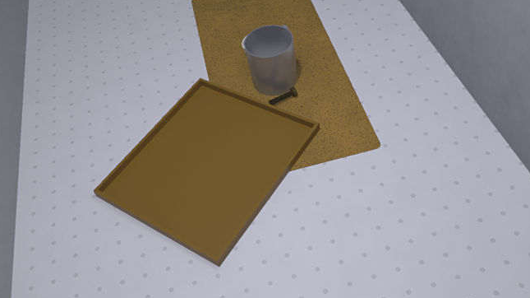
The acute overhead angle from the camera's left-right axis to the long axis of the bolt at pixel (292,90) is 27 deg.
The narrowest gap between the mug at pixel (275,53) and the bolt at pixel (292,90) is 0.6cm.
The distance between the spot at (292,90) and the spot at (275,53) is 9.8cm.
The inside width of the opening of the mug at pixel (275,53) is 8.6cm.
